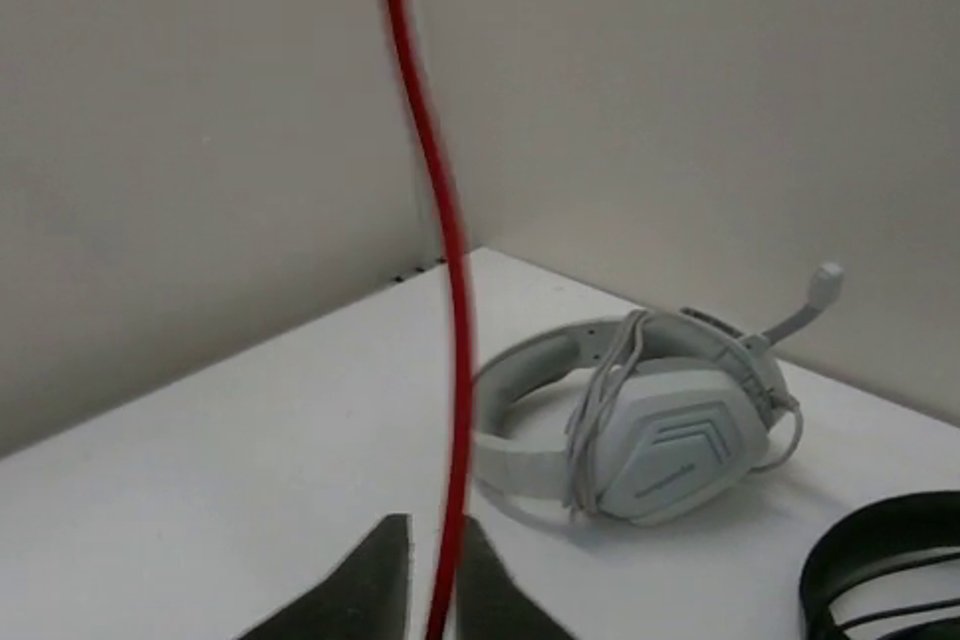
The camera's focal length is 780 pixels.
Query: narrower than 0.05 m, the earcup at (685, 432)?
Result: nope
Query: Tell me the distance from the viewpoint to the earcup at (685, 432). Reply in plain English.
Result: Roughly 0.431 m from the viewpoint.
